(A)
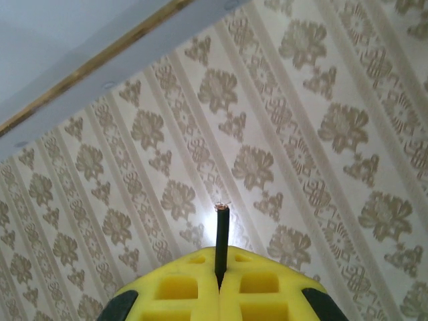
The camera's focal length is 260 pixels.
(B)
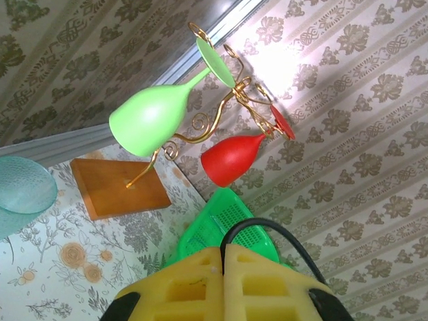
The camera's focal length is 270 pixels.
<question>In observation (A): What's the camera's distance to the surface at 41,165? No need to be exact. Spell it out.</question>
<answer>fifty-three centimetres</answer>
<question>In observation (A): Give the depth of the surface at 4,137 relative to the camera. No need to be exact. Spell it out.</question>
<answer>two hundred twenty-two centimetres</answer>
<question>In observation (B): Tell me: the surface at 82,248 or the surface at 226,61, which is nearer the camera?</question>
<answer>the surface at 82,248</answer>
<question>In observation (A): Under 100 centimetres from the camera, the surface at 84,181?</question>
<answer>yes</answer>
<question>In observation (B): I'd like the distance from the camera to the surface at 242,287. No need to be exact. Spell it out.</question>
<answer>seven centimetres</answer>
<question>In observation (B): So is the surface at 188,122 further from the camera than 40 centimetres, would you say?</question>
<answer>yes</answer>
